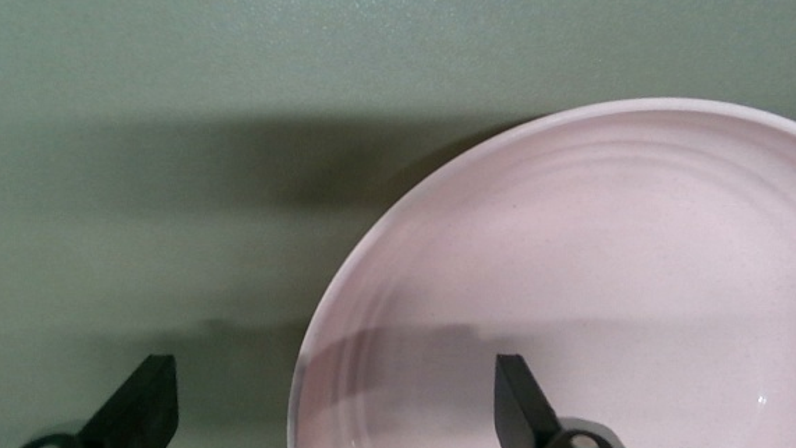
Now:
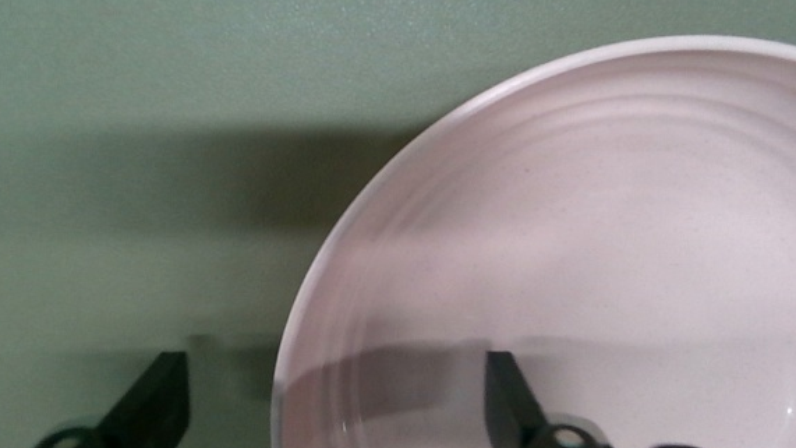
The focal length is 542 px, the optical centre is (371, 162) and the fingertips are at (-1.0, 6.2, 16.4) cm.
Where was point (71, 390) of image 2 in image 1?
[76, 372]
